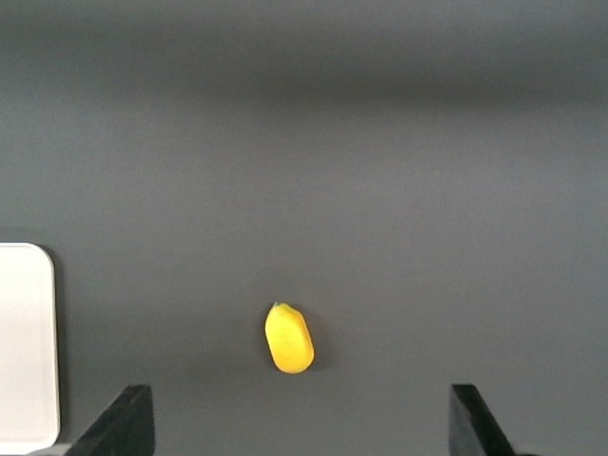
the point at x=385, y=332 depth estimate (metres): 0.612
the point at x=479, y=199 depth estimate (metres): 0.590
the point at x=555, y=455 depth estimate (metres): 0.653
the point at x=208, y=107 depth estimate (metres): 0.596
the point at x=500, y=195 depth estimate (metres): 0.588
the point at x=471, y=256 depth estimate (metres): 0.597
